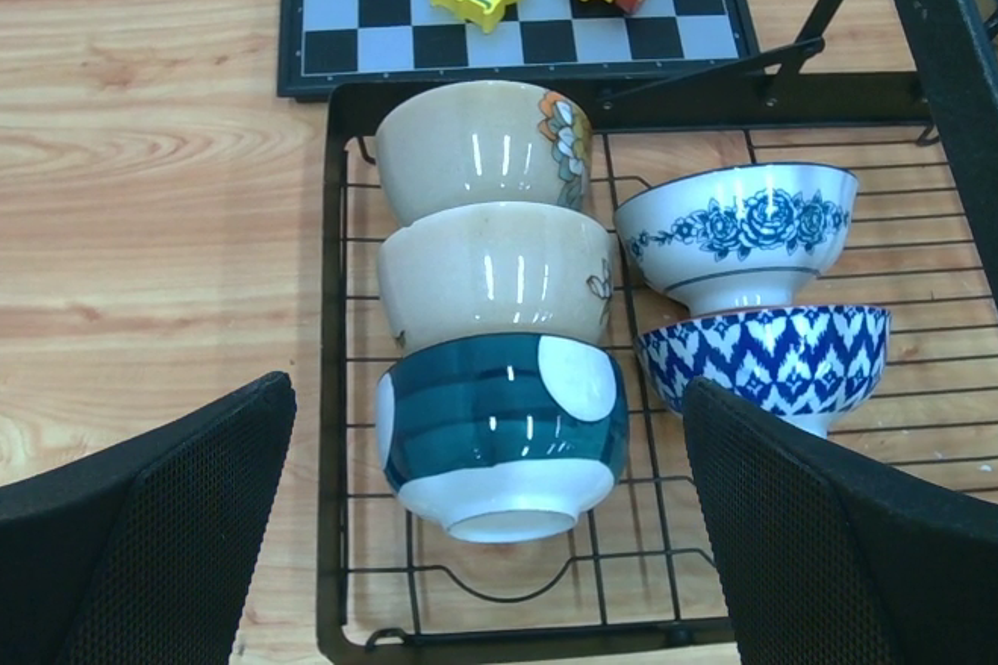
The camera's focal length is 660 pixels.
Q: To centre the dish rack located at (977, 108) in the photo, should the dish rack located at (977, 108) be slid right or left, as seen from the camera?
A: left
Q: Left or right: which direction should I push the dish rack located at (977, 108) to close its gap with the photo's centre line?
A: left
